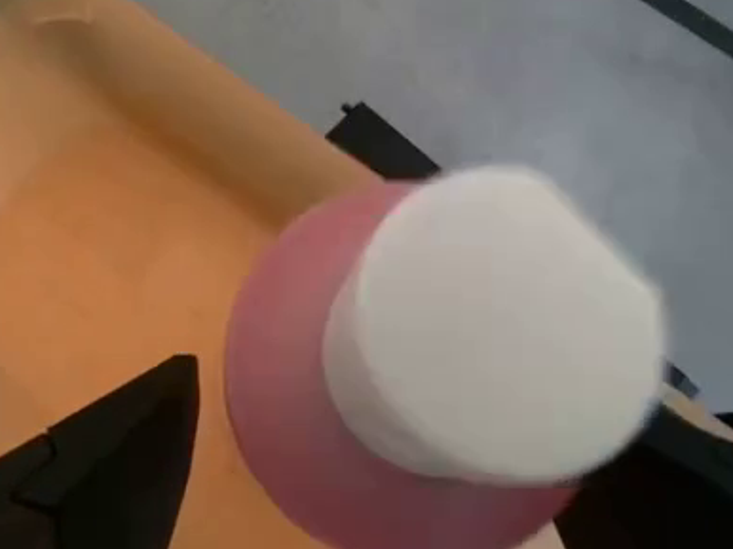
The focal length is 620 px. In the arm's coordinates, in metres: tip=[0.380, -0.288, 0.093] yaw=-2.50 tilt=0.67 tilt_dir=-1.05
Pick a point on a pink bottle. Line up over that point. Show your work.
Pink bottle: at (447, 340)
Spot straight below the gripper: (366, 383)
Offset right in the picture ≈ -0.004 m
Offset up in the picture ≈ -0.005 m, after correcting for the viewing angle (in raw pixels, the point is above the landing spot)
Picture right, in the arm's axes = (cos(yaw), sin(yaw)) = (cos(-2.50), sin(-2.50)) = (-0.801, -0.598)
Picture up, in the arm's axes = (-sin(yaw), cos(yaw)) = (0.598, -0.801)
Move = offset right · picture right + offset up · picture up = -0.004 · (-0.801, -0.598) + (-0.005) · (0.598, -0.801) = (0.000, 0.006) m
Target = tip + move = (0.380, -0.288) + (0.000, 0.006) = (0.380, -0.282) m
Distance to move = √(0.000² + 0.006²) = 0.006 m
Lined up already (within 0.02 m)? 0.006 < 0.02, so yes
